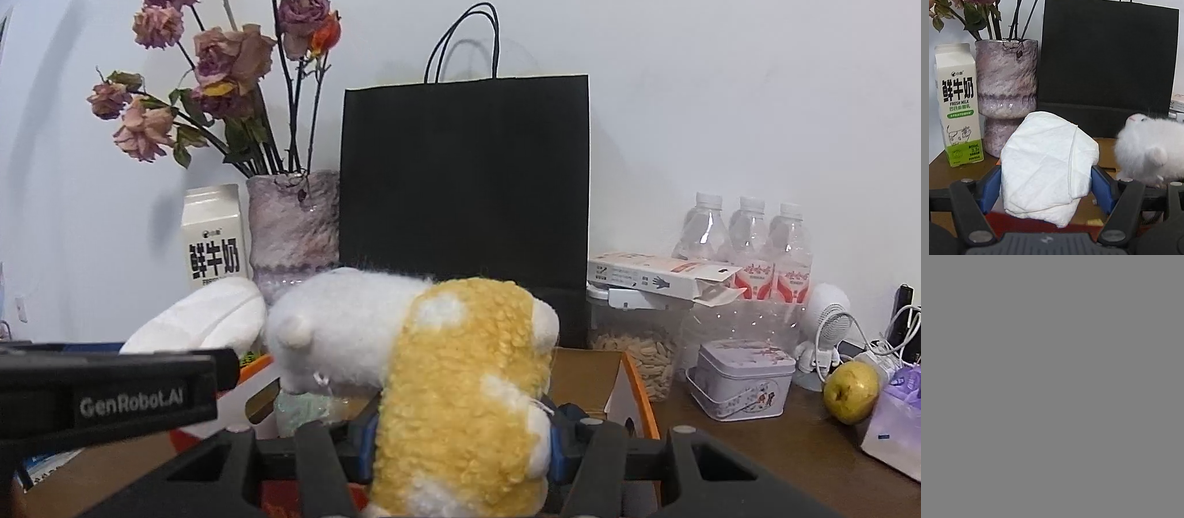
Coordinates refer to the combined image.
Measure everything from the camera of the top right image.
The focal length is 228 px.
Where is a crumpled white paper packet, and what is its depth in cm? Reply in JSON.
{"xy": [1049, 170], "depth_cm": 14.7}
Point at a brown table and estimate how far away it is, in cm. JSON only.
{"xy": [933, 170], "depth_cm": 40.2}
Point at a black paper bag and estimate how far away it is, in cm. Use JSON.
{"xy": [1110, 64], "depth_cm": 39.3}
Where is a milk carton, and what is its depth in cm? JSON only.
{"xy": [959, 106], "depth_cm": 39.7}
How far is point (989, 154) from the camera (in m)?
0.476
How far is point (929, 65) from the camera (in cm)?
54.3
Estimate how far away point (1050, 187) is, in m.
0.136
